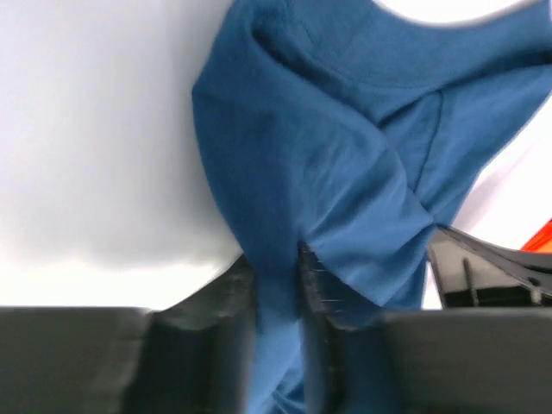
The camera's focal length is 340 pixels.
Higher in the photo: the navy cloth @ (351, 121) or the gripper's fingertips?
The navy cloth @ (351, 121) is higher in the photo.
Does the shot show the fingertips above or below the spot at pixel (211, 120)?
The fingertips appear below the spot at pixel (211, 120) in the shot.
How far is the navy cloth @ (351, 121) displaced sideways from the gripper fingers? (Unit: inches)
Probably 1.4 inches right.
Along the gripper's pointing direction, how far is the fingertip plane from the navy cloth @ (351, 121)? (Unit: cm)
Approx. 4.4 centimetres.
